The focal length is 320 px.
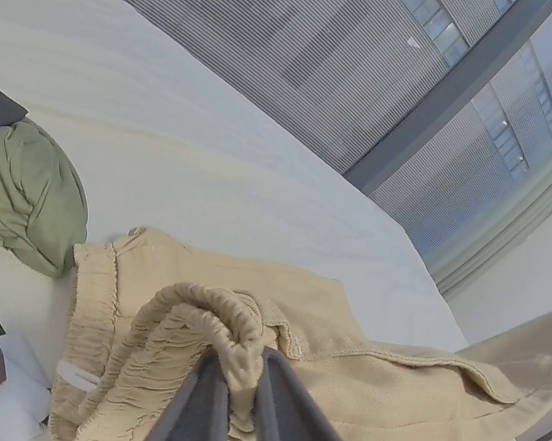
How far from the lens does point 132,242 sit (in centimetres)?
23.0

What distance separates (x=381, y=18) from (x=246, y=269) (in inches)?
47.37

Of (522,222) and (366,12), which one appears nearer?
(366,12)

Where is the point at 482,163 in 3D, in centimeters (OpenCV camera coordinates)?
(110.5, -27.8, 156.9)

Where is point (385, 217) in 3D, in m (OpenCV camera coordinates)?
(0.498, -0.009, 1.452)

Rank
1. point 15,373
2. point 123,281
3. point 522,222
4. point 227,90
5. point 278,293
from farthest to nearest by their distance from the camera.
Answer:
point 522,222 > point 227,90 > point 278,293 > point 123,281 > point 15,373

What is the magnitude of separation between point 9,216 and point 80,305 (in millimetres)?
88

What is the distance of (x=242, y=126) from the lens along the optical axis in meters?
0.799

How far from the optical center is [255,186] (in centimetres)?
59.0

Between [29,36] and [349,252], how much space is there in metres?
0.743

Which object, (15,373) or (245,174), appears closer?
(15,373)

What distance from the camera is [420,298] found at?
3.173ft

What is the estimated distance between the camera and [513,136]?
1.504 metres

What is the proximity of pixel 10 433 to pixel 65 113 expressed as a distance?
0.326 metres

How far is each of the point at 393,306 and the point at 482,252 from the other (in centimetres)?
137.7

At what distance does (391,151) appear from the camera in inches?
56.17

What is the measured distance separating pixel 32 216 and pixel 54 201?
20mm

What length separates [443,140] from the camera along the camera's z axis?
1432 millimetres

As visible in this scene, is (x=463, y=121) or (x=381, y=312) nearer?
(x=381, y=312)

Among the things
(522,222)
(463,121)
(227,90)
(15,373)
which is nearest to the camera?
(15,373)

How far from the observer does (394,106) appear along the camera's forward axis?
1396mm

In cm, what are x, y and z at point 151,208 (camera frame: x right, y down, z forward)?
(-13.8, -1.2, 34.4)

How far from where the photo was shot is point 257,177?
625 mm
